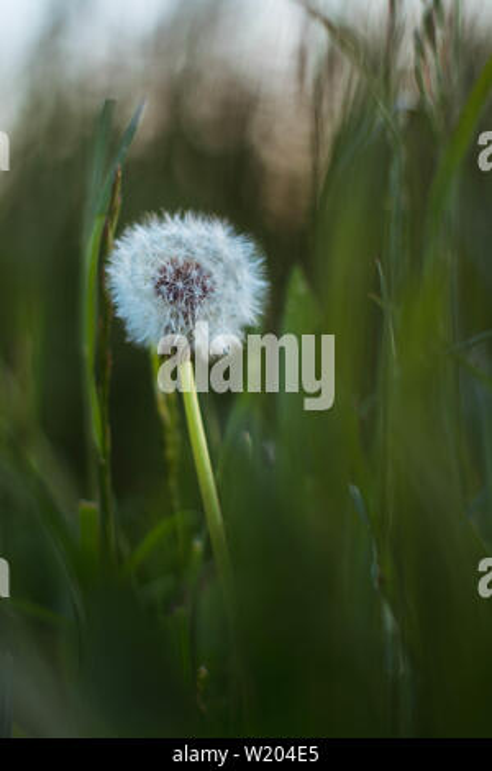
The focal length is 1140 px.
[request] Judging by the image, how wide do you think the white dandelion puff near 186,278 is? Roughly is fine.
[reply] 0.05 m
[request] Next, the distance between the dandelion stem near 205,478 and the white dandelion puff near 186,278. Roughly is fine.
[reply] 0.07 m
